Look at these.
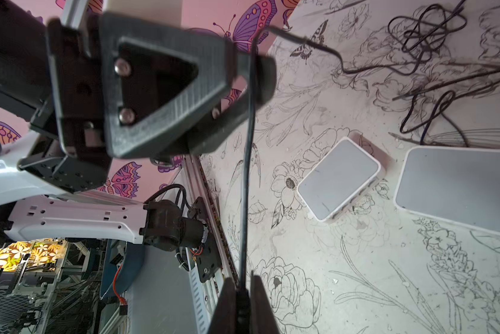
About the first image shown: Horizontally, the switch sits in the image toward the right.
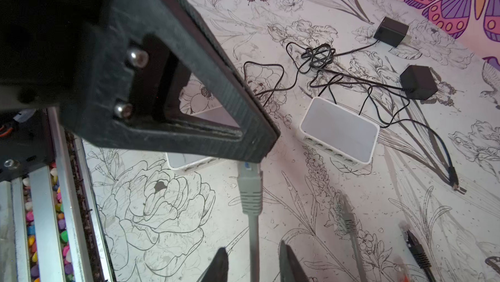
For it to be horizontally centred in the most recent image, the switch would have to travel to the left.
